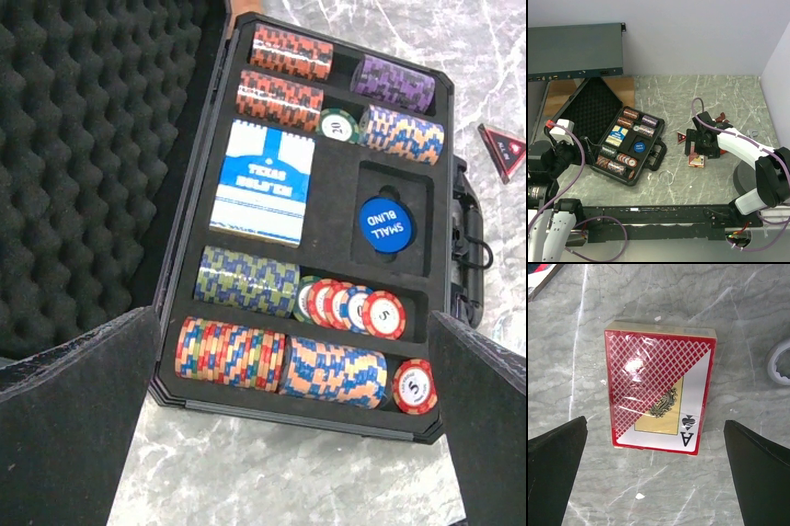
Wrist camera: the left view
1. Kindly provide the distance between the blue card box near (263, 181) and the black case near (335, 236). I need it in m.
0.07m
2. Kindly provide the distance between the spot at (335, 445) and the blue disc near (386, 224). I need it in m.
0.18m
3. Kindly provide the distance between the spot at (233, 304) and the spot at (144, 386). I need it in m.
0.18m
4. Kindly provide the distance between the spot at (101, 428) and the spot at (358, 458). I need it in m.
0.29m
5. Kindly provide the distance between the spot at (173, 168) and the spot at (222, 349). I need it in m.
0.14m
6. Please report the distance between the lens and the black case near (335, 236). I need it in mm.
355mm
